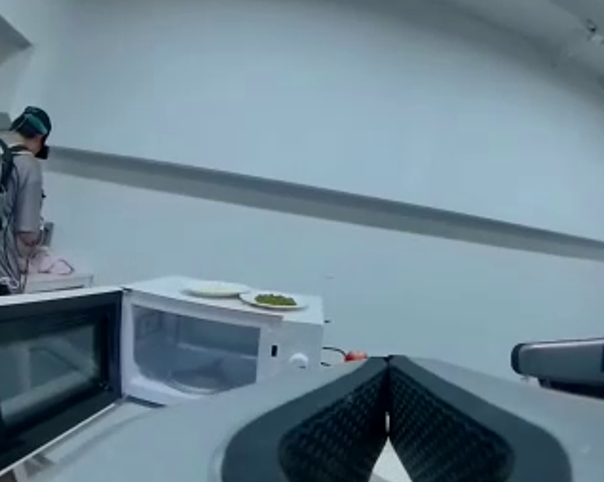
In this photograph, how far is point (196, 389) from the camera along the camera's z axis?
2.070 ft

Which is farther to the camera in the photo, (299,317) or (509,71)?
(509,71)

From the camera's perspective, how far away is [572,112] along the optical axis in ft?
4.920

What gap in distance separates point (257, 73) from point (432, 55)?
1.177 meters

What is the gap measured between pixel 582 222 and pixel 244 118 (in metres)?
2.502

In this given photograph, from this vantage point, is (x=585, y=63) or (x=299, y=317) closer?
(x=299, y=317)

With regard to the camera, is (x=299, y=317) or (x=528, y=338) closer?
(x=299, y=317)

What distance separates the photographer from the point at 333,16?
164.9 cm

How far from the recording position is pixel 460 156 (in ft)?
5.110

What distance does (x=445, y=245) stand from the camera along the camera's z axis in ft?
5.488

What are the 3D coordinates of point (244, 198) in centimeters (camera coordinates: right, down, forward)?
(-35.3, -25.4, 178.1)

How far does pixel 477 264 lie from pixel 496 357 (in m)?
0.702

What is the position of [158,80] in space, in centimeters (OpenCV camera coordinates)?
(-97.3, -98.6, 171.2)

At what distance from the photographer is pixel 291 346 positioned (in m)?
0.552

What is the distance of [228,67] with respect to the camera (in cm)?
167.9

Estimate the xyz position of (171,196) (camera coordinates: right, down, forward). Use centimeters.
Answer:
(-81.8, -26.4, 181.9)

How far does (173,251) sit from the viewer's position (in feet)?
5.932

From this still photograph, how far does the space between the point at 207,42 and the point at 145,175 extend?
36.87 inches

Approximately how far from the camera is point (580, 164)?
148.6 centimetres

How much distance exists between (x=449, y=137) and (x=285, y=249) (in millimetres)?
1239

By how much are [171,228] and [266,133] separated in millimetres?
816
